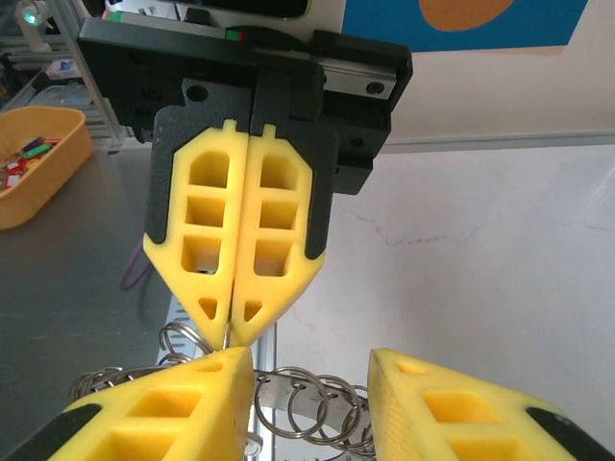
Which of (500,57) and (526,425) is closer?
(526,425)

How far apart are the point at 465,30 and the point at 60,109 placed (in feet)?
2.28

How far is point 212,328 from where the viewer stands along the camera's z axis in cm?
10.2

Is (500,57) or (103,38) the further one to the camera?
(500,57)

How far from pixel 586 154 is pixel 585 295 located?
311 mm

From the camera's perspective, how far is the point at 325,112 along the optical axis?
139mm

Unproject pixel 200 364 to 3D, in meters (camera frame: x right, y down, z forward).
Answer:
(-0.022, 0.029, 0.080)

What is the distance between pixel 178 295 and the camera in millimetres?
102

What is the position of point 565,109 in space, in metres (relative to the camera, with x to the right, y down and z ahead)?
(0.499, -0.233, 0.717)

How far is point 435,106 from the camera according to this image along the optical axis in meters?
0.70

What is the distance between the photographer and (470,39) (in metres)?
0.61

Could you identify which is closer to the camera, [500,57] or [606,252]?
[606,252]

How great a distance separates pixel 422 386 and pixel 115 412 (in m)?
0.05

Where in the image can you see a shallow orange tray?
[57,143]

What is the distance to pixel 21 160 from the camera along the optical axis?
0.64 m

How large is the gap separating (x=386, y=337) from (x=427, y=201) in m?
0.24

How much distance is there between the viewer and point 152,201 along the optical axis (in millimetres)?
103

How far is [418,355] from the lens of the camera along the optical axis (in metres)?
0.40
